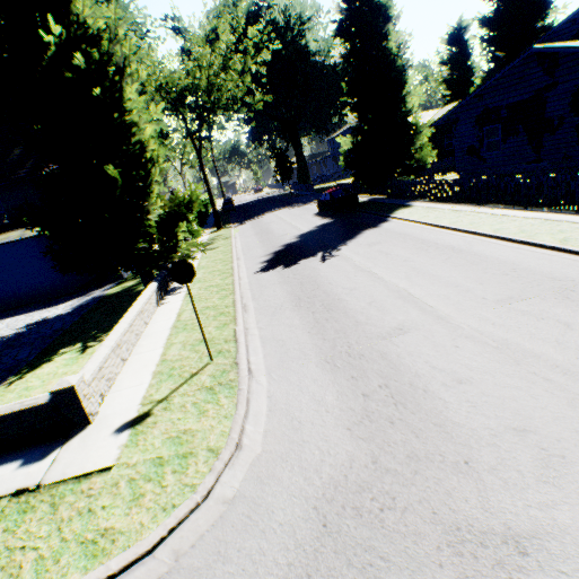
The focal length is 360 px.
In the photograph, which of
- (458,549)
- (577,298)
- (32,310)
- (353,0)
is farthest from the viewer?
(353,0)

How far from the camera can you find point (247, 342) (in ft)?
28.7

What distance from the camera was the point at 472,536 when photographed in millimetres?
3411

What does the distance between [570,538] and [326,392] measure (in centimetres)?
347

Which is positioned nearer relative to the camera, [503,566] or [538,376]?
[503,566]

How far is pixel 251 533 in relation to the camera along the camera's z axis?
3.95 m

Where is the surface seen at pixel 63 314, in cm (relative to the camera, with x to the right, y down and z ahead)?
(-989, 109, 1579)

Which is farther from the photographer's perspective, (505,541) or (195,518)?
(195,518)

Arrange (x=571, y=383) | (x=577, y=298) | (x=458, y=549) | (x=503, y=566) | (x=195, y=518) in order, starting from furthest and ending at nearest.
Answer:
(x=577, y=298), (x=571, y=383), (x=195, y=518), (x=458, y=549), (x=503, y=566)

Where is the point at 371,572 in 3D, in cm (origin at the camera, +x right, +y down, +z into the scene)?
(75, 260, 331)

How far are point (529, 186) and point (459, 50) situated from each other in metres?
47.1

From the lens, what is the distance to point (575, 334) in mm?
6059

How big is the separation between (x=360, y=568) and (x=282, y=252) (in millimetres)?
15131

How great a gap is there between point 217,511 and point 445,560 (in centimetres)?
251

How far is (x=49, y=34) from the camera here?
13462mm

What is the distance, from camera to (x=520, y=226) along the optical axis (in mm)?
12449

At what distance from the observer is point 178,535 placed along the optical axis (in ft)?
13.5

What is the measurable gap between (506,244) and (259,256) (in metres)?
10.7

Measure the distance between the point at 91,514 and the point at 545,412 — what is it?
19.5ft

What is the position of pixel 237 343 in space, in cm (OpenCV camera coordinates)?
(-123, 128, 853)

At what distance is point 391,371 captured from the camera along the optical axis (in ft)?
20.5

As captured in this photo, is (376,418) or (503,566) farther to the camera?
(376,418)

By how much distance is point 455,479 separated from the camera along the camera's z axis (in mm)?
4019
